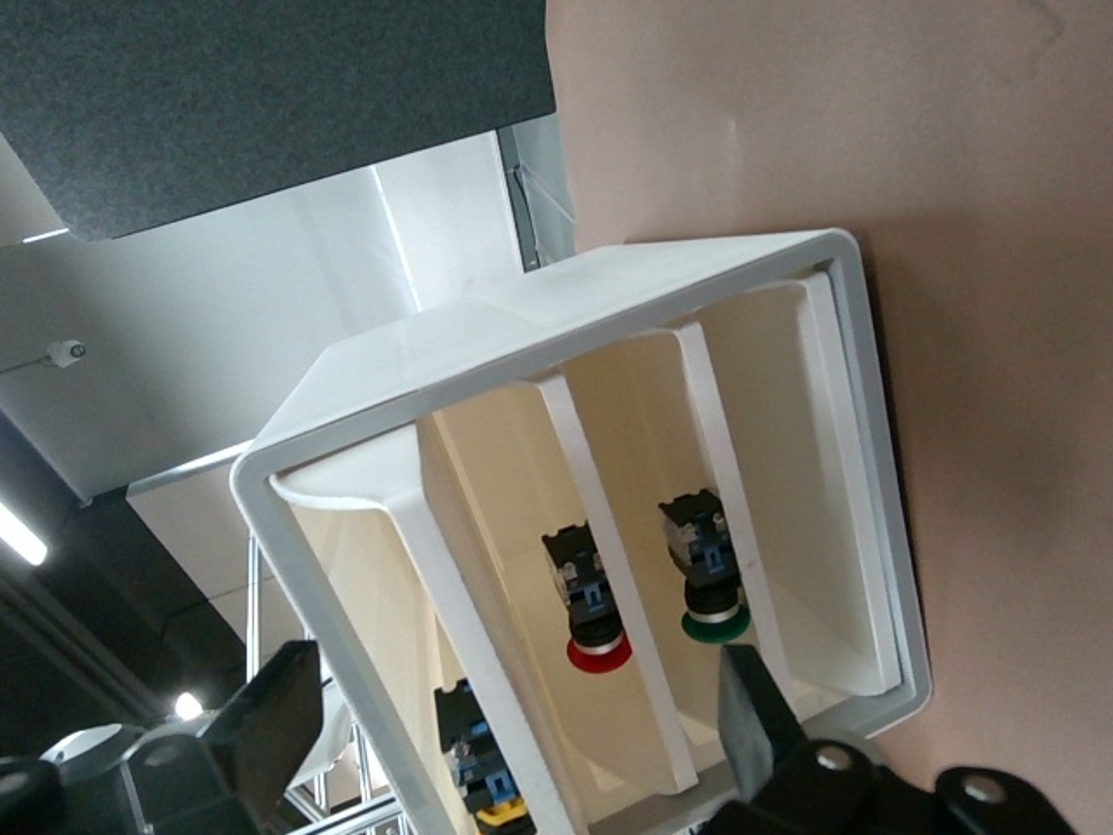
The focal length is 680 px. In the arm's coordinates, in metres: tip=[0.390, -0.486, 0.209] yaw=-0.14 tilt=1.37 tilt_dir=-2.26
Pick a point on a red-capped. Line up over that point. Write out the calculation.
Red-capped: at (590, 647)
Spot straight below the gripper: right of the image
Gap right in the image ≈ -0.032 m
Gap up in the image ≈ -0.206 m
Image right, in the arm's axes = (cos(yaw), sin(yaw)) = (cos(-0.14), sin(-0.14)) = (0.990, -0.140)
Image up, in the arm's axes = (-sin(yaw), cos(yaw)) = (0.140, 0.990)
Move = gap right × image right + gap up × image up = -0.032 × (0.990, -0.140) + (-0.206) × (0.140, 0.990) = (-0.061, -0.199) m
New position = tip + move = (0.390, -0.486) + (-0.061, -0.199) = (0.329, -0.685) m
Distance to move = √((-0.061)² + (-0.199)²) = 0.208 m
Lined up already (within 0.02 m)? 0.208 ≥ 0.02, so no
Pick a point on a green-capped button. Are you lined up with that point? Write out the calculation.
Green-capped button: at (713, 620)
Spot straight below the gripper: right of the image
Gap right in the image ≈ -0.018 m
Gap up in the image ≈ -0.201 m
Image right, in the arm's axes = (cos(yaw), sin(yaw)) = (cos(-0.14), sin(-0.14)) = (0.990, -0.140)
Image up, in the arm's axes = (-sin(yaw), cos(yaw)) = (0.140, 0.990)
Move = gap right × image right + gap up × image up = -0.018 × (0.990, -0.140) + (-0.201) × (0.140, 0.990) = (-0.046, -0.196) m
New position = tip + move = (0.390, -0.486) + (-0.046, -0.196) = (0.344, -0.682) m
Distance to move = √((-0.046)² + (-0.196)²) = 0.201 m
Lined up (within 0.02 m)? 0.201 ≥ 0.02, so no
